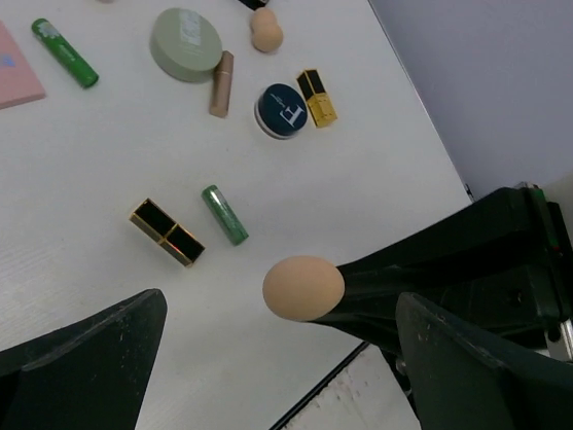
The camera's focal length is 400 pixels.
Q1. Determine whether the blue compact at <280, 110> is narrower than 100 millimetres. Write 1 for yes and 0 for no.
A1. 1

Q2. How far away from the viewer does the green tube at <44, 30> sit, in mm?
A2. 371 millimetres or so.

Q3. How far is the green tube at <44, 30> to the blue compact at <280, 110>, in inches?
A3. Straight line: 9.7 inches.

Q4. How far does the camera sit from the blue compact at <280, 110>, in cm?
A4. It's about 48.5 centimetres away.

